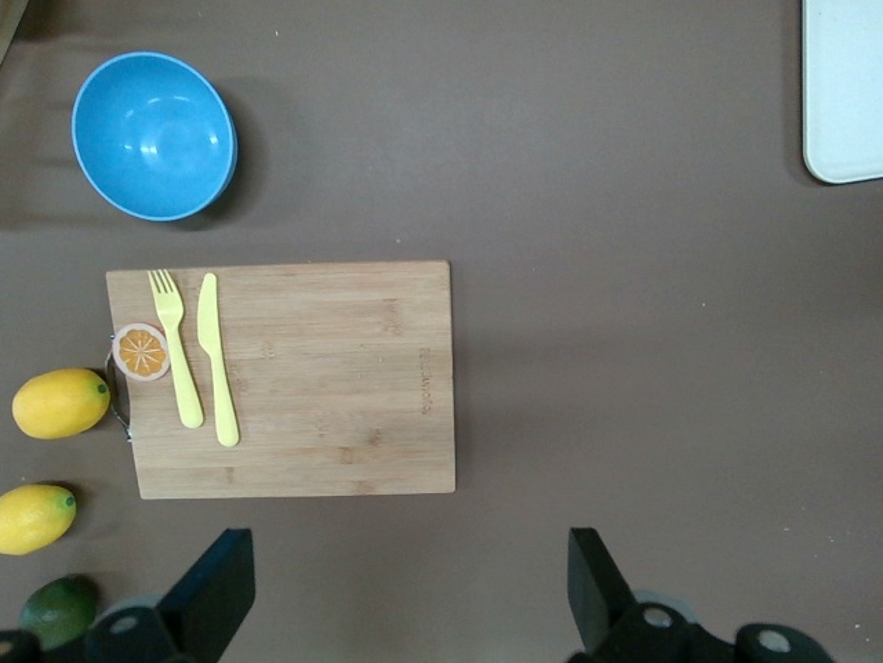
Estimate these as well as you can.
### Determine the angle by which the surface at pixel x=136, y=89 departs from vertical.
37 degrees

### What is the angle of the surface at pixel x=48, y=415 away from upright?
80 degrees

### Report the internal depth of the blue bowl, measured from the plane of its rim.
45 mm

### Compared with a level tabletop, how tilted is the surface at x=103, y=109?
58 degrees

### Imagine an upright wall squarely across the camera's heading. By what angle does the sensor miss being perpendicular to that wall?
11 degrees

